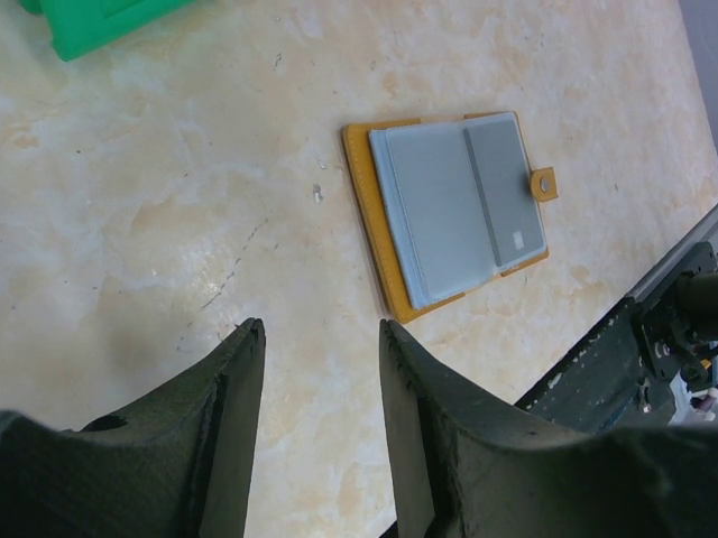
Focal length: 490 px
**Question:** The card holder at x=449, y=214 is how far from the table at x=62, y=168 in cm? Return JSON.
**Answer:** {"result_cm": 18.9}

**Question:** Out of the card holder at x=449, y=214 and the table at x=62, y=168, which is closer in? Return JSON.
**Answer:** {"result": "table"}

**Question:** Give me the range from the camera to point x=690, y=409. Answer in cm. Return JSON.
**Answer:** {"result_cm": 47.0}

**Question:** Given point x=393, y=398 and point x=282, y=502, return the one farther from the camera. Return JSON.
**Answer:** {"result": "point x=282, y=502"}

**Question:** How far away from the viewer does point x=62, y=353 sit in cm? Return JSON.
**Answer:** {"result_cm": 15.5}

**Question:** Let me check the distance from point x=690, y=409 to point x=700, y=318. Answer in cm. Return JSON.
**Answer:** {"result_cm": 8.9}

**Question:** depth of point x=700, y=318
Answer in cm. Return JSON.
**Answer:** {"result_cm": 44.9}

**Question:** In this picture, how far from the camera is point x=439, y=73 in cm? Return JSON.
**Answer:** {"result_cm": 29.8}

